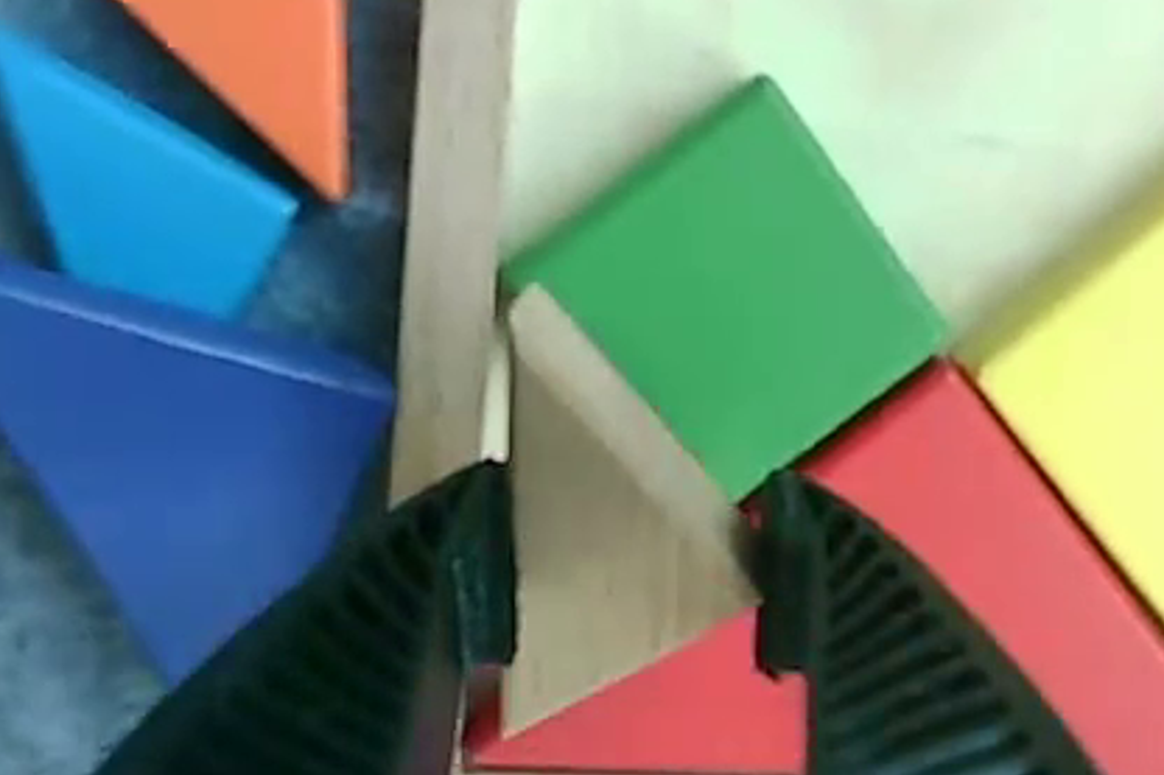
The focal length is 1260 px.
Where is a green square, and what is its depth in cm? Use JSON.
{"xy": [731, 272], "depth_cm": 13.2}
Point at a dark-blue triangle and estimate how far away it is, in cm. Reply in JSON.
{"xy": [202, 451], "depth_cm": 12.5}
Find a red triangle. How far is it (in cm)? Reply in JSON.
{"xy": [930, 465], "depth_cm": 13.8}
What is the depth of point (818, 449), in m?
0.140
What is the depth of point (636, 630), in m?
0.116
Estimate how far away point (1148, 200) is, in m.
0.143
